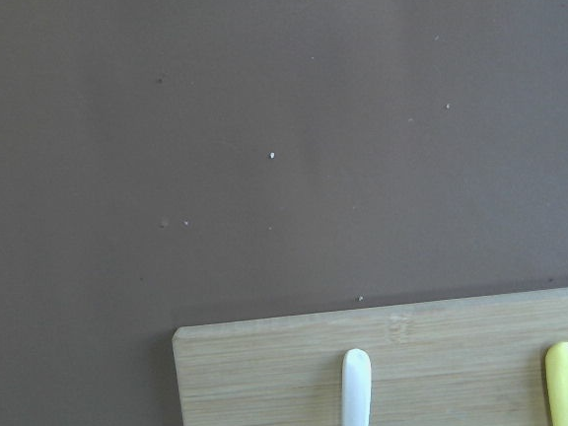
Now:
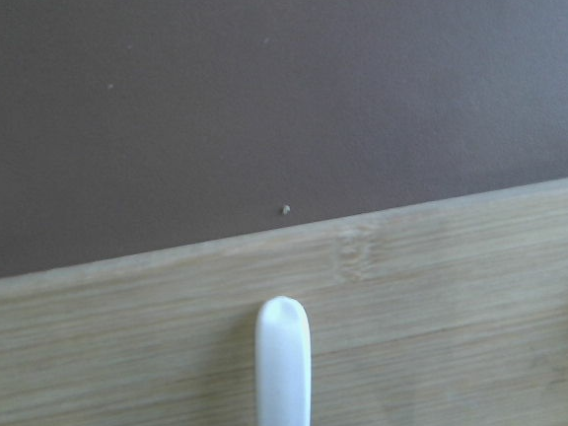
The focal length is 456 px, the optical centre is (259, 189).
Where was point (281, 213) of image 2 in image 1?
[358, 300]
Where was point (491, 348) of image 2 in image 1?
[474, 387]
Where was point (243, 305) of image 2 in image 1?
[335, 351]
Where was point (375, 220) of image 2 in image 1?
[410, 311]
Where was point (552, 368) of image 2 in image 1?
[511, 402]
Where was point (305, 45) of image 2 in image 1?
[375, 210]
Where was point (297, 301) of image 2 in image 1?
[365, 351]
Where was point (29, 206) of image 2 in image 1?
[223, 287]
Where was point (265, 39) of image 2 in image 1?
[354, 206]
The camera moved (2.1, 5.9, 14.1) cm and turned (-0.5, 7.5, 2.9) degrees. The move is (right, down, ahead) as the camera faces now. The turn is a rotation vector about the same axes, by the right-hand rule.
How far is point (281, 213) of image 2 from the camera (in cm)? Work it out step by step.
Match in image 1: (358, 300)
Lens distortion: small
With the camera's turn undone = (358, 300) rotated by (0.5, -7.5, -2.9) degrees = (302, 290)
Parallax in y = 290 - 213 = 77 px
Pixels from centre = 290 - 189 = 101 px
Depth = (focal length × move down - pixels from centre × move ahead) / parallax = (456 × 5.9 - 101 × 14.1) / 77 = (2690.4 - 1424.1) / 77 = 1266.3 / 77 = 16.4 cm
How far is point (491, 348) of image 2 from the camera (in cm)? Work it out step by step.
Match in image 1: (474, 387)
Lens distortion: small
With the camera's turn undone = (474, 387) rotated by (0.5, -7.5, -2.9) degrees = (413, 363)
Parallax in x = 413 - 491 = -78 px
Pixels from centre = 413 - 259 = 154 px
Depth = (focal length × move right - pixels from centre × move ahead) / parallax = (456 × 2.1 - 154 × 14.1) / (-78) = (957.6 - 2171.4) / (-78) = -1213.8 / (-78) = 15.6 cm
